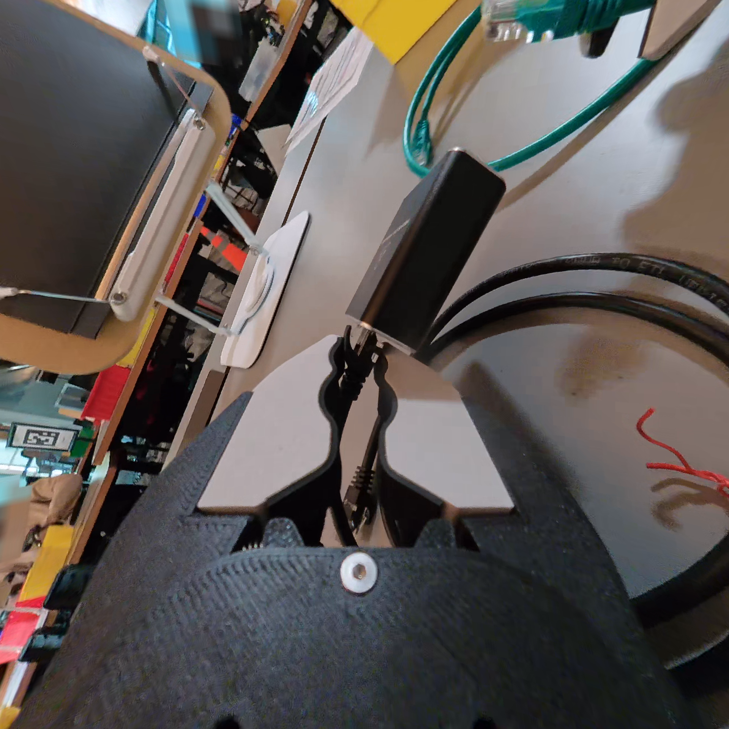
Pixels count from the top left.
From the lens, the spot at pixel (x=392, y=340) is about 10 centimeters away.
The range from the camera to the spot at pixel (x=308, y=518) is 7 centimeters.
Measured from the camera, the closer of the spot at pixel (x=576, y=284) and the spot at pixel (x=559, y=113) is the spot at pixel (x=576, y=284).
